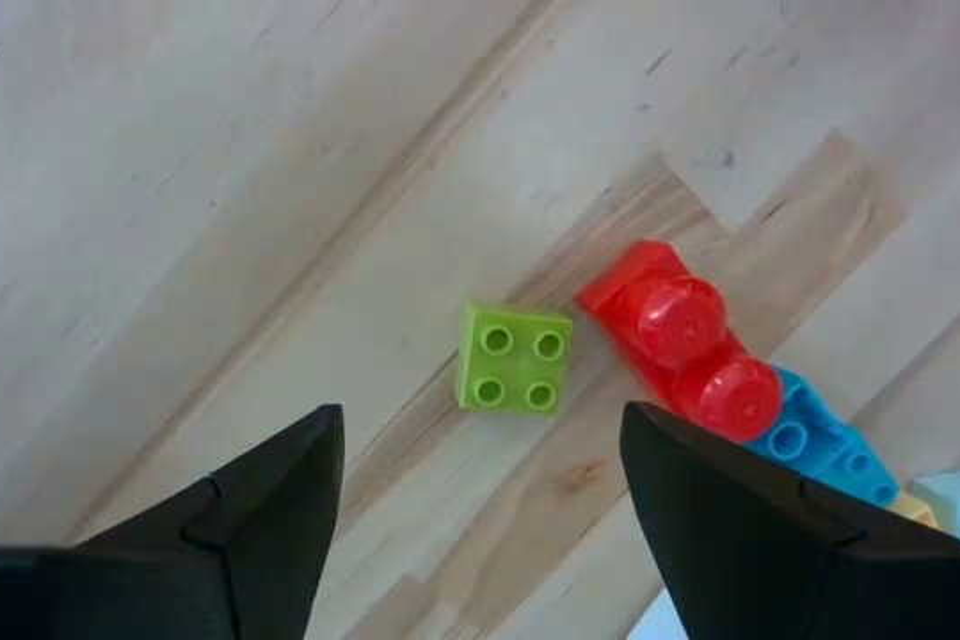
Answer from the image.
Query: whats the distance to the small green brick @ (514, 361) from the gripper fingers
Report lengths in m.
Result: 0.071 m.
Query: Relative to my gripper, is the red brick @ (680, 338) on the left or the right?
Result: Right.
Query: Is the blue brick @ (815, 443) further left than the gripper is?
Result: No.
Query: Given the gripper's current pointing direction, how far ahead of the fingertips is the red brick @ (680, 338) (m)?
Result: 0.057 m.
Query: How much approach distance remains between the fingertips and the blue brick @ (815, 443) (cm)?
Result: 7.1 cm.
